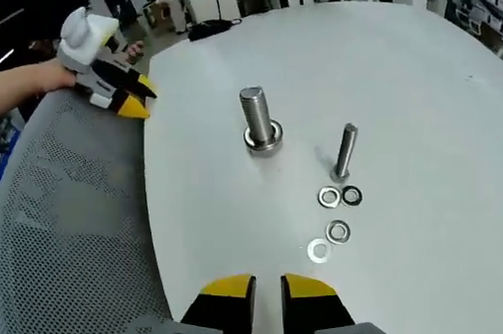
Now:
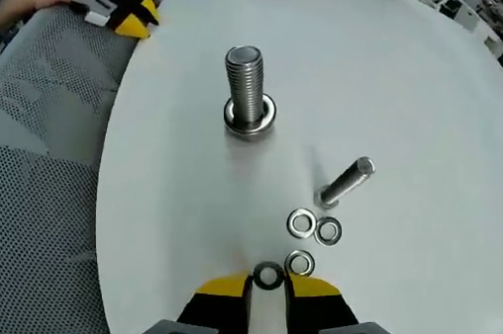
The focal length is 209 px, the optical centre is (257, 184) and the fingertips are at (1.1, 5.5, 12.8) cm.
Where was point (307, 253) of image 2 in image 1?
[340, 221]
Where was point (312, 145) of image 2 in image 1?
[318, 145]
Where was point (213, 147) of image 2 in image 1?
[243, 169]
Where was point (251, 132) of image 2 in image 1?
[268, 147]
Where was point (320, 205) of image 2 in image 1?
[337, 180]
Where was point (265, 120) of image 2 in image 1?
[276, 136]
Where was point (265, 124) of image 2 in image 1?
[277, 138]
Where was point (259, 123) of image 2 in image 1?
[272, 139]
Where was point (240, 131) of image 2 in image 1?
[260, 149]
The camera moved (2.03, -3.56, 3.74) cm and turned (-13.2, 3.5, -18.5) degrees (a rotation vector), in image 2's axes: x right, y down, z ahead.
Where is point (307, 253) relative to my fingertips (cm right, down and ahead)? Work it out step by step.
In image 1: (340, 221)
Lens distortion: small
With the camera's turn undone = (340, 221) rotated by (13.2, -3.5, 18.5) degrees = (316, 194)
Parallax in y = 194 - 253 = -59 px
Pixels from centre = 194 - 184 = 10 px
Depth = (focal length · move down - pixels from centre · move ahead) / parallax = (209 · (-3.56) - 10 · 3.74) / (-59) = (-744.04 - 37.4) / (-59) = -781.44 / (-59) = 13.2 cm
Right of the camera ≈ 3.4 cm
Down from the camera ≈ 4.6 cm
From the fingertips = (right, down, depth) - fingertips = (3.4, 4.6, 13.2) - (1.1, 5.5, 12.8) = (2.3, -0.9, 0.4) cm
Between the fingers? maybe
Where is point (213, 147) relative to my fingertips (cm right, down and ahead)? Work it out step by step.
In image 1: (243, 169)
Lens distortion: small
With the camera's turn undone = (243, 169) rotated by (13.2, -3.5, 18.5) degrees = (243, 113)
Parallax in y = 113 - 147 = -34 px
Pixels from centre = 113 - 184 = -71 px
Depth = (focal length · move down - pixels from centre · move ahead) / parallax = (209 · (-3.56) - (-71) · 3.74) / (-34) = (-744.04 - (-265.54)) / (-34) = -478.5 / (-34) = 14.1 cm
Right of the camera = (x - centre x) · depth / focal length = (213 - 257) · 14.1 / 209 = -3.0 cm
Down from the camera = (y - centre y) · depth / focal length = (147 - 184) · 14.1 / 209 = -2.5 cm
From the fingertips = (right, down, depth) - fingertips = (-3.0, -2.5, 14.1) - (1.1, 5.5, 12.8) = (-4.1, -8.0, 1.3) cm
Between the fingers? no
